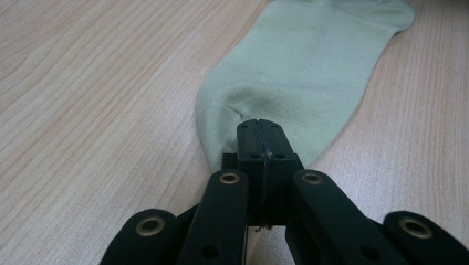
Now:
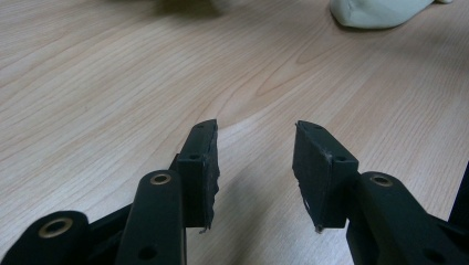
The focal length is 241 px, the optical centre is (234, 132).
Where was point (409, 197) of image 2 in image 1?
on the gripper
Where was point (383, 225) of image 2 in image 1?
on the gripper
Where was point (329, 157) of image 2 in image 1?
on the gripper
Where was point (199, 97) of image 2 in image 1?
out of view
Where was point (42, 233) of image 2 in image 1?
on the gripper
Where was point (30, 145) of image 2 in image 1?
out of view
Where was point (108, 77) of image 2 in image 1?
out of view
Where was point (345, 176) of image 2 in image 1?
on the gripper
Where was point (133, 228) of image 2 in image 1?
on the gripper
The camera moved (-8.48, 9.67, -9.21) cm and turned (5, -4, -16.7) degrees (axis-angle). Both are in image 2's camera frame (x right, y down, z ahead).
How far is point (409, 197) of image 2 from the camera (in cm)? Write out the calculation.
Same point in image 1: it moves with the camera, so can't triangulate
Depth ≈ 6.2 cm
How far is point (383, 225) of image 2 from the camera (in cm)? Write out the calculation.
Same point in image 1: it moves with the camera, so can't triangulate
Depth ≈ 5.5 cm
